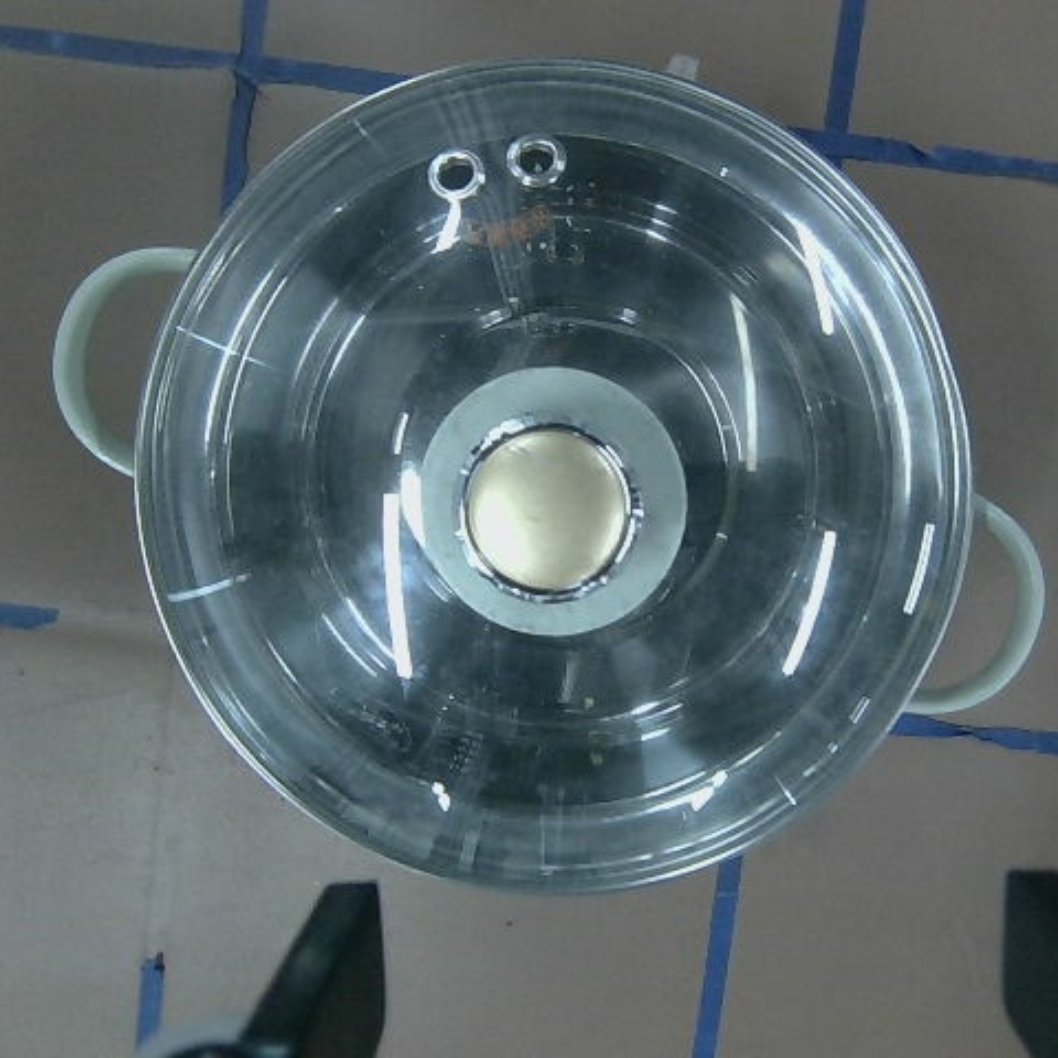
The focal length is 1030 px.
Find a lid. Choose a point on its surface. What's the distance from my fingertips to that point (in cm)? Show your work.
Where the fingertips would meet: pixel (686, 898), depth ~ 16.0 cm
Lid: pixel (554, 450), depth ~ 23.7 cm
Forward = object depth - fingertip depth = 23.7 - 16.0 = 7.7 cm
Right of the fingertips ~ -2.5 cm
Down from the fingertips ~ -7.6 cm
Total distance = sqrt(forward**2 + right**2 + down**2) = sqrt(7.7**2 + (-2.5)**2 + (-7.6)**2) = 11.1 cm
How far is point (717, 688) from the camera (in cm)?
36.1
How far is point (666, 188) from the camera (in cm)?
31.9
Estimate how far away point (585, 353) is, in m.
0.38
